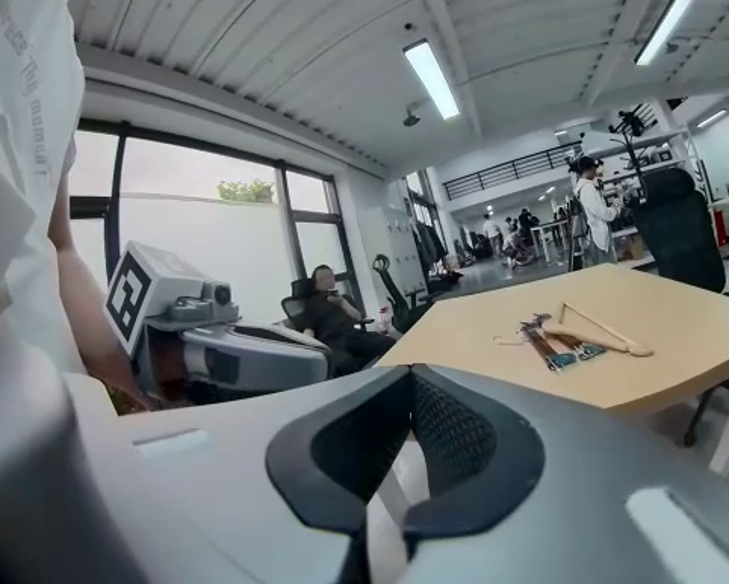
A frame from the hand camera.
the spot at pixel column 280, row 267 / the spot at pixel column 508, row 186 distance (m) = 4.32
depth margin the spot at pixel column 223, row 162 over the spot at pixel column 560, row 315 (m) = 1.43
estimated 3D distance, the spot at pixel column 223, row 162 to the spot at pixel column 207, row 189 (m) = 0.36
